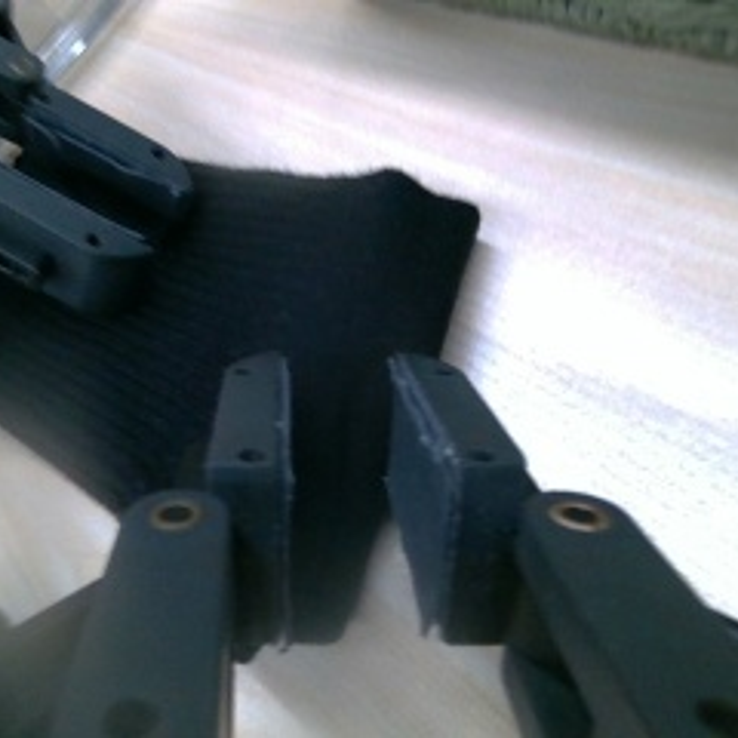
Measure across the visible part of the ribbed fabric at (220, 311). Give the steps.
True size ~ 8.1 cm
Opposite edges: (96, 493), (312, 179)
Size in pixels = sqrt((312 - 96)**2 + (493 - 179)**2) = 381 px
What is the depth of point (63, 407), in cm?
15.6
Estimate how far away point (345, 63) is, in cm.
17.2
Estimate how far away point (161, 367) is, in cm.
14.1
